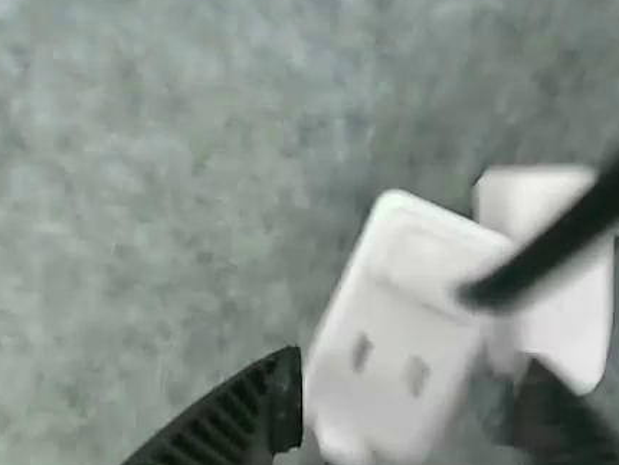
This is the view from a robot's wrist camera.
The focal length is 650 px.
Let me know the depth of the white socket block at (x=398, y=330). Give it in centimeters.
=> From the lens, the white socket block at (x=398, y=330) is about 13.6 cm away.
Let me know the depth of the spot at (x=218, y=284). Give it in centimeters.
=> From the lens, the spot at (x=218, y=284) is about 16.3 cm away.
Let me know the depth of the spot at (x=395, y=447). Give it in centimeters.
=> From the lens, the spot at (x=395, y=447) is about 13.7 cm away.
Let me know the depth of the spot at (x=616, y=58). Give it in centimeters.
=> From the lens, the spot at (x=616, y=58) is about 15.9 cm away.
Let me know the depth of the spot at (x=53, y=137). Give it in centimeters.
=> From the lens, the spot at (x=53, y=137) is about 16.0 cm away.
Let me know the depth of the spot at (x=501, y=241). Give it in centimeters.
=> From the lens, the spot at (x=501, y=241) is about 13.2 cm away.
Say which is more distant from the camera: the spot at (x=521, y=310) or the spot at (x=61, y=183).
=> Looking at the spot at (x=521, y=310) and the spot at (x=61, y=183), the one further back is the spot at (x=61, y=183).
Find the real distance, not the image one, between the spot at (x=53, y=137) and the white socket block at (x=398, y=330). Give it in centimeters.
=> Measured in 3D, the distance from the spot at (x=53, y=137) to the white socket block at (x=398, y=330) is 9.2 cm.
